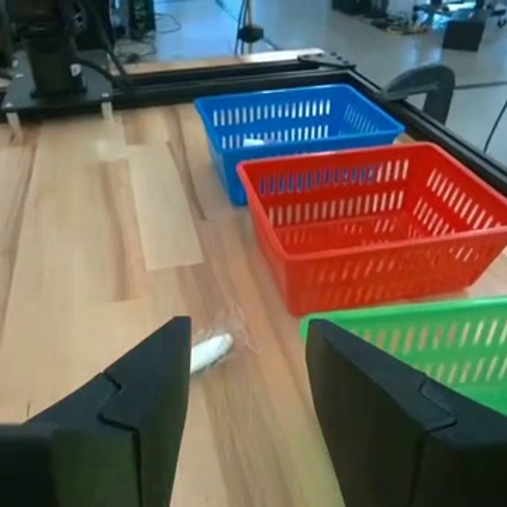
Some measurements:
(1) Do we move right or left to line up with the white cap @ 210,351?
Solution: left
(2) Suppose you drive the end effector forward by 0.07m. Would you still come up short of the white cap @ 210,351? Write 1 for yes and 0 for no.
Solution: 1
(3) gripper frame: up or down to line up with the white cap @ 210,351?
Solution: down
